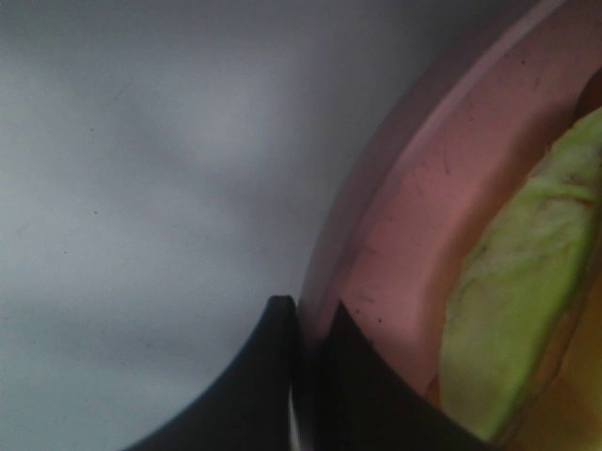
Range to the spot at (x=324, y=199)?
Roughly 226 mm.
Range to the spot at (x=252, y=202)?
Roughly 216 mm.
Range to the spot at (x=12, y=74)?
Roughly 170 mm.
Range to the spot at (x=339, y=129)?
Roughly 216 mm.
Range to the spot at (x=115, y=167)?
Roughly 192 mm.
